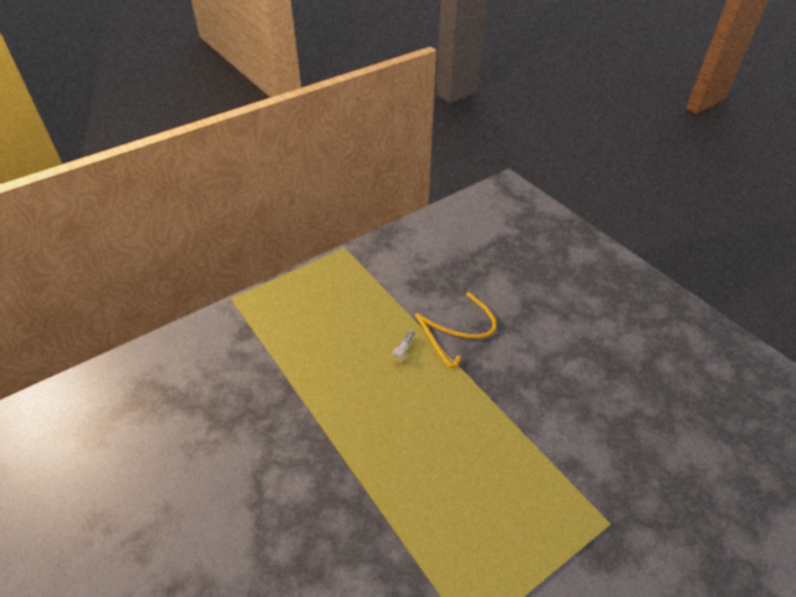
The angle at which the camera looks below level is 47°.
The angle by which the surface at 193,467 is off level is 0°.
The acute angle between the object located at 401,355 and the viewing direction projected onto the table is 23°.
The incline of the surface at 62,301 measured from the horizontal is 90°.
